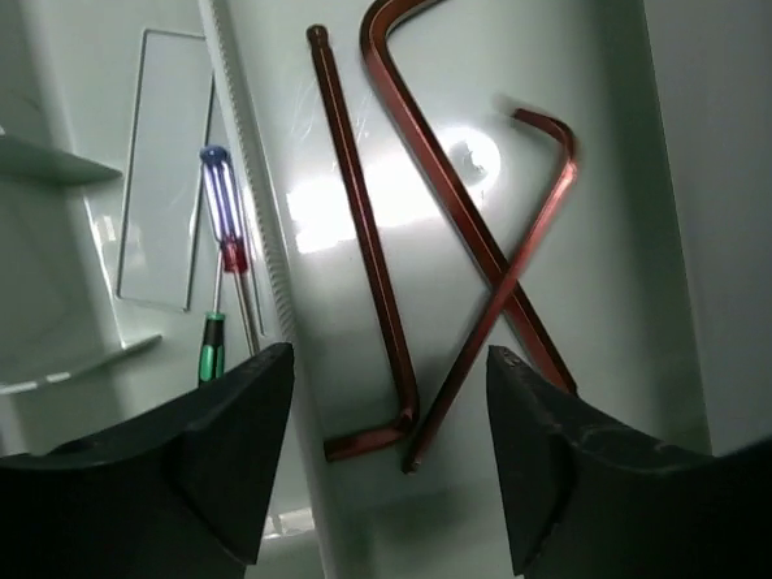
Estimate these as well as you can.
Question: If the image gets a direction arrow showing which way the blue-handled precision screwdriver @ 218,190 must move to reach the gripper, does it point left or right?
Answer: Right

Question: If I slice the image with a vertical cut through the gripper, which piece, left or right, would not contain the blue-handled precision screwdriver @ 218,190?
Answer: Right

